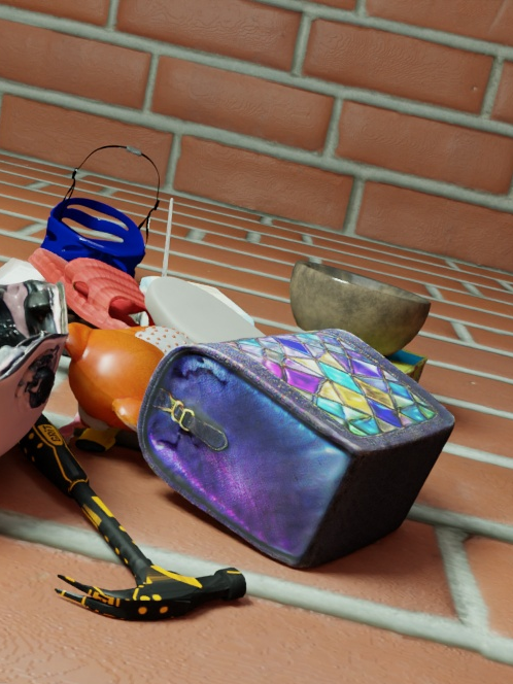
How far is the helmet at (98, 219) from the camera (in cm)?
137.8
